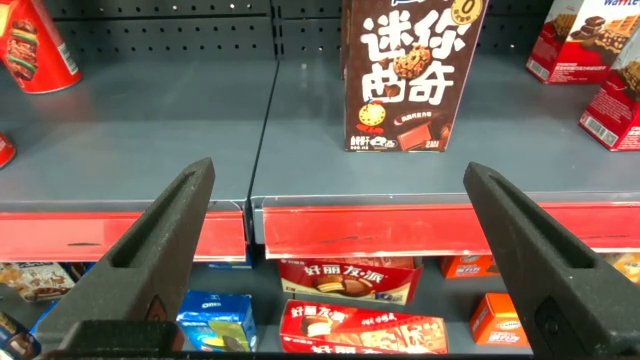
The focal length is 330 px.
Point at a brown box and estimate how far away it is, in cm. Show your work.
Position in the image: (410, 74)
Endpoints: (346, 75), (466, 75)
Apparent size = 466 - 346 = 120 px
Physical size ≈ 9.1 cm
Depth = focal length · physical size / apparent size = 330 · 9.1 / 120 = 25.0 cm
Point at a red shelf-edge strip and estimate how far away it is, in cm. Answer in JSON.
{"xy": [401, 225], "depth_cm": 25.1}
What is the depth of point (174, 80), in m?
0.425
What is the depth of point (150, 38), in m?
0.461
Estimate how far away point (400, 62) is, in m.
0.244
